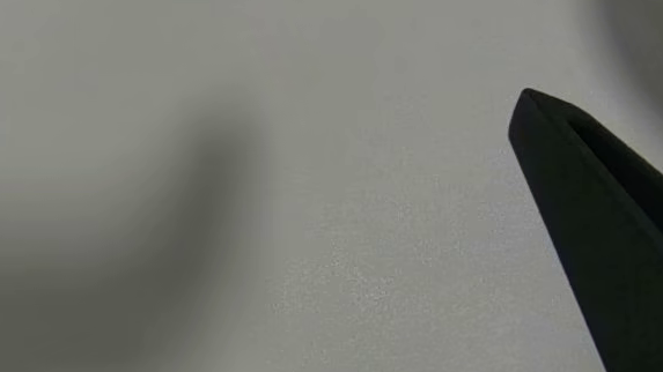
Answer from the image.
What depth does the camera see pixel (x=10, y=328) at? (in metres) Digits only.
0.195
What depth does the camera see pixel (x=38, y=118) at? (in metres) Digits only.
0.204
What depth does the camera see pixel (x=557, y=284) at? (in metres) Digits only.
0.222
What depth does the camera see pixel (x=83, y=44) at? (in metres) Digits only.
0.210
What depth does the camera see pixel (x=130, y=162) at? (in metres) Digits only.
0.207
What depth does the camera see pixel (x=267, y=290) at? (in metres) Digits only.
0.208
